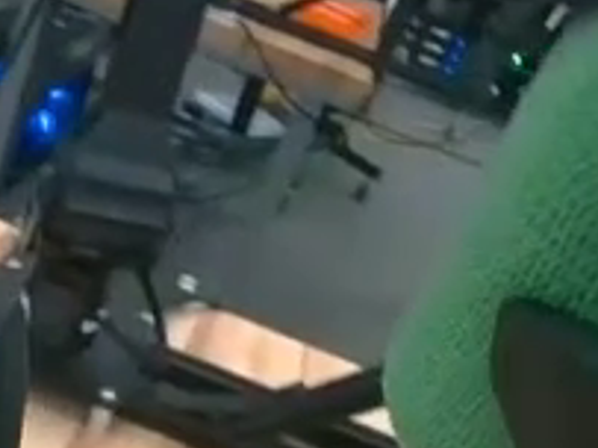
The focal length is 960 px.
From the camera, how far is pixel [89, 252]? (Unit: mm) 591
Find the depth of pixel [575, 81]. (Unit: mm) 102
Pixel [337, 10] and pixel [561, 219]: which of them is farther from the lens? pixel [337, 10]
